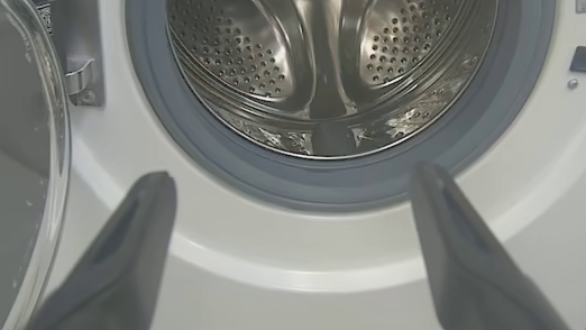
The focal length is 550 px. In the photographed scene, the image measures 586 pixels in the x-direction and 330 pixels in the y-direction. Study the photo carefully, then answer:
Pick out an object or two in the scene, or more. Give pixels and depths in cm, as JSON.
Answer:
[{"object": "drum", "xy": [331, 19], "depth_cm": 77.0}]

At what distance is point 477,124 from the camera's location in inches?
18.70

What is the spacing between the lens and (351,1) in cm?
75.5

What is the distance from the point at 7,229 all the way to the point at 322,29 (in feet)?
1.837

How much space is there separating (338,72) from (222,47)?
6.77 inches

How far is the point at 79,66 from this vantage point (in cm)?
42.4

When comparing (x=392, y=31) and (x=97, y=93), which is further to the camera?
(x=392, y=31)

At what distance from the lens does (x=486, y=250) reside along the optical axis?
0.082 metres

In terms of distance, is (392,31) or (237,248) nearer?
(237,248)

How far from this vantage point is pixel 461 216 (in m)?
0.090

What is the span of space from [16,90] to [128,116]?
183 millimetres

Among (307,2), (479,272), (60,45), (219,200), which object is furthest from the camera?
(307,2)

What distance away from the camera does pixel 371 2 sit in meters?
0.755

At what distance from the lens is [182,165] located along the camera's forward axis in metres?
0.482

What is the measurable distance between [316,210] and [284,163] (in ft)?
0.171

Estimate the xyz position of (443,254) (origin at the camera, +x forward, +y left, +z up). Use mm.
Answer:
(86, -23, -14)

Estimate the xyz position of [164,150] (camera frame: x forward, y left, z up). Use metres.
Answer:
(0.475, 0.110, 0.012)

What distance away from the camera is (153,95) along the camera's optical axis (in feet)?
1.462
